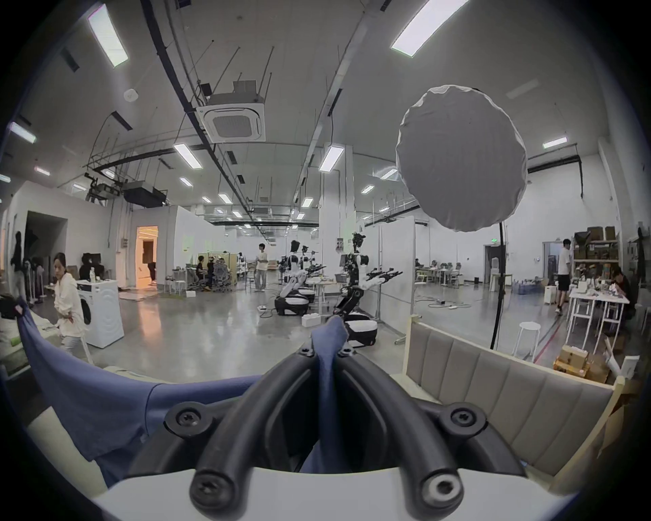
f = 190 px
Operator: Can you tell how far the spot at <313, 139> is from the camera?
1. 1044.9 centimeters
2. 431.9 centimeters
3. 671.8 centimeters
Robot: 2
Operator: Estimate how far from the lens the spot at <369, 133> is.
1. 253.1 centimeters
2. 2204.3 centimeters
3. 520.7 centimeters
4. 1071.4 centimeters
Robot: 3
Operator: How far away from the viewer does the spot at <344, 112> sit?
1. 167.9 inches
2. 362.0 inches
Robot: 1
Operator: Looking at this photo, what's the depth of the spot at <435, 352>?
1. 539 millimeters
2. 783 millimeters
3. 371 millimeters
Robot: 2
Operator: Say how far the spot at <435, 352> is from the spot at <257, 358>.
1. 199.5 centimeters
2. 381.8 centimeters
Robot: 1
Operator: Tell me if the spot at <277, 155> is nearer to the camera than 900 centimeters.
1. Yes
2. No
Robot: 1
